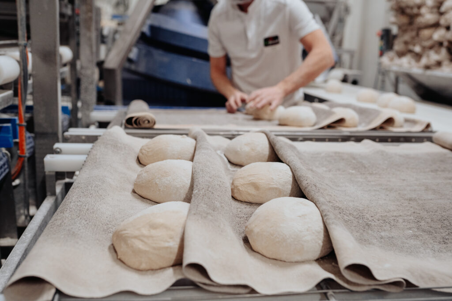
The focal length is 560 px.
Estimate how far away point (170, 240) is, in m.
1.267
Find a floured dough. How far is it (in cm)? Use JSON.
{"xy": [289, 231], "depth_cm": 130.1}
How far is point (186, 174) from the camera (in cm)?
148.2
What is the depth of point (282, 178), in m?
1.491
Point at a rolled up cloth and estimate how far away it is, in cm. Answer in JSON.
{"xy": [139, 115], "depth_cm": 199.2}
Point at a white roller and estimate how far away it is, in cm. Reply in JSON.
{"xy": [63, 162], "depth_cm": 169.2}
